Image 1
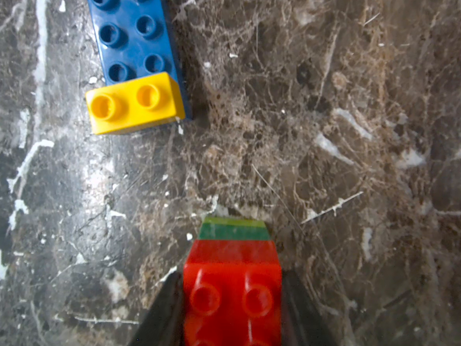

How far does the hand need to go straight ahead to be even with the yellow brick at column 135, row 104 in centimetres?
Approx. 2.9 cm.
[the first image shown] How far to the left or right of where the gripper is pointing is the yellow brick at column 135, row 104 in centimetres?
3.7 cm to the left.
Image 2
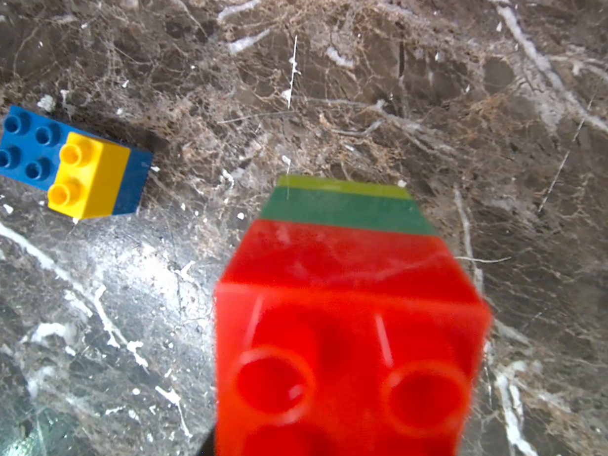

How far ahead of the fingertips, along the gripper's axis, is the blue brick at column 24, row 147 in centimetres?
Approx. 8.9 cm.
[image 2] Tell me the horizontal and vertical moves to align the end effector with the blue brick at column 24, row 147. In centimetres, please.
14.5 cm to the left and 3.6 cm up.
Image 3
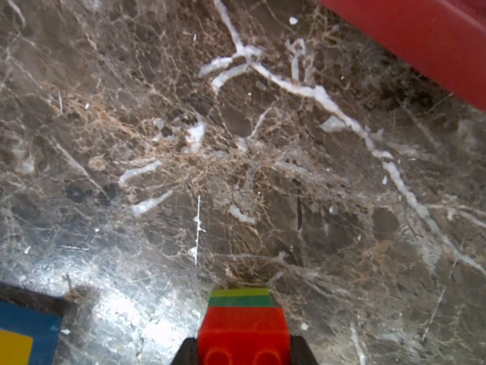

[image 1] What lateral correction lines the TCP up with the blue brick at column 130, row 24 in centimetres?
4.7 cm to the left.
